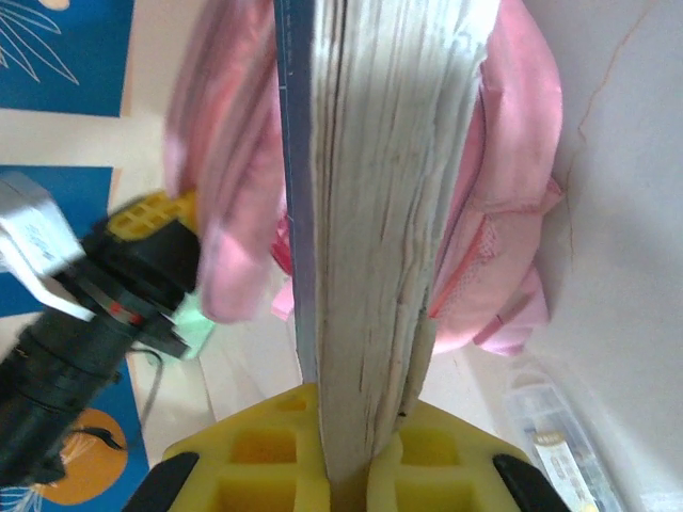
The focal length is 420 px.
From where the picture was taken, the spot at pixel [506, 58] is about 8.5 inches away.
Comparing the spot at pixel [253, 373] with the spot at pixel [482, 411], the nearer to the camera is the spot at pixel [482, 411].
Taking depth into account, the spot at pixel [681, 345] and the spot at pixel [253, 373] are 22.6 inches apart.
